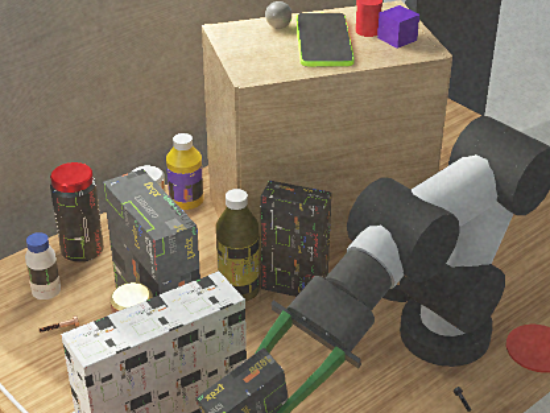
Please estimate how far the bottle at (239,246) lies from the cube at (398,27). Report lengths in feet. Digits only.
1.2
Please estimate how far pixel (249,114) lies from the box at (293,236). Report lengths in feet. Digits only.
0.6
Please estimate how far pixel (284,148) lies from pixel (414,290). Report lengths in feet. Digits only.
0.9
Please estimate how far pixel (128,360) lies from pixel (176,403). Report lengths in feet. Digits only.
0.4
Please estimate how far pixel (198,74) lies from pixel (141,342). Report lengths in feet. Digits only.
2.3
How far does the camera sit from the box at (293,236)? Report lengths in feet. Digits only.
4.5
please estimate depth for the cube at (398,27)
Report lengths in feet. Digits only.
4.5
Compared to pixel (176,403), how much farther from the lens is pixel (198,74)? Report lengths in feet. Digits only.
1.7
